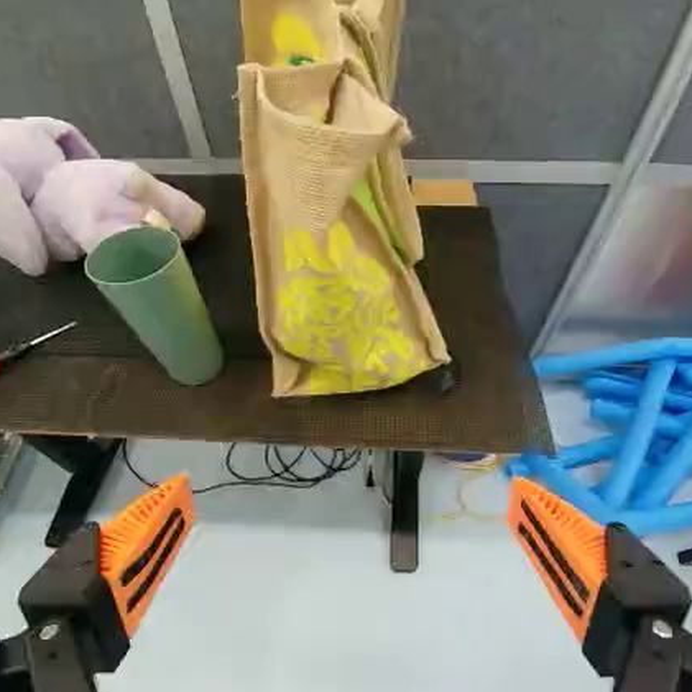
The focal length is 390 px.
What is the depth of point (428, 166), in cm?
77.7
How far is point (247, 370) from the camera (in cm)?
49.9
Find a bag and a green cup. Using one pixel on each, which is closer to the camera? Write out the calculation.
Bag: at (347, 281), depth ~ 30.2 cm
Green cup: at (155, 308), depth ~ 38.0 cm
Compare the depths: 30.2 < 38.0
Closer: bag
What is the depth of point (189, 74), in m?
0.634
